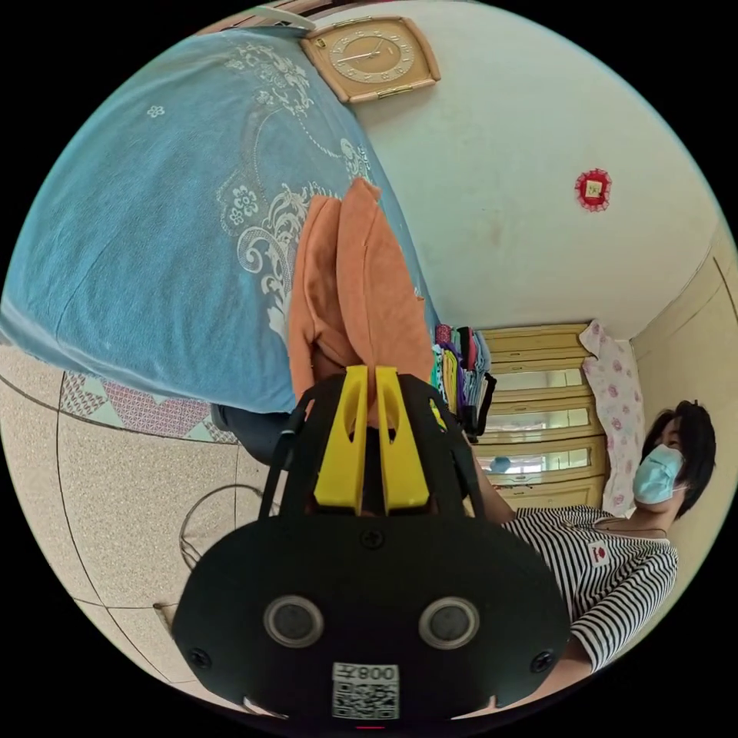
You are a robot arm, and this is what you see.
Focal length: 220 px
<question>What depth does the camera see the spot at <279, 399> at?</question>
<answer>Close to 11.0in.</answer>
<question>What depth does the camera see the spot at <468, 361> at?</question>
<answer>Close to 67.7in.</answer>
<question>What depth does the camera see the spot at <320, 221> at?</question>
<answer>Close to 11.1in.</answer>
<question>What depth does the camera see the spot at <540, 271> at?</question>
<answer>Close to 48.4in.</answer>
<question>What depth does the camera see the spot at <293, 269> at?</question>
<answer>Close to 11.1in.</answer>
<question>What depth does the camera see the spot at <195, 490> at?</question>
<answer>Close to 22.2in.</answer>
